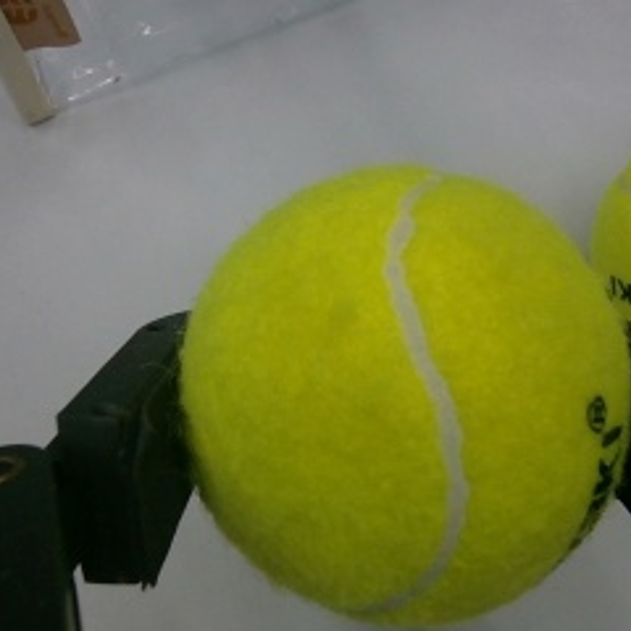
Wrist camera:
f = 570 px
What does the yellow felt tennis ball at (408, 361) measure across?
A) 39 mm
B) 55 mm
B) 55 mm
